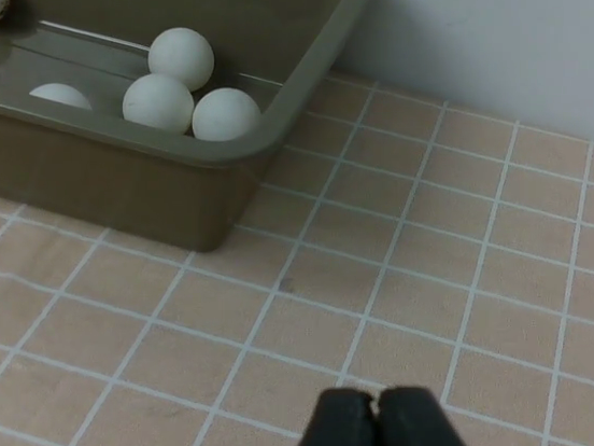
Query: Let me know the depth of point x=482, y=380. Answer in inches. A rough figure will do.
Result: about 18 in
Query: Along the viewing direction, how far away is point x=193, y=344 in inches? A rough figure will do.
Result: about 18 in
Query: For this image, determine the depth of point x=453, y=51. Answer in inches. A rough figure will do.
Result: about 24 in
Query: I need to know which of point x=526, y=133 and point x=94, y=206 is farther from the camera.
Result: point x=526, y=133
Query: Which one is closer up, point x=236, y=385 or point x=460, y=73?
Result: point x=236, y=385
Query: how far is point x=193, y=344 from point x=453, y=51 in real life
Answer in inches. A rough figure will do.
Result: about 11 in
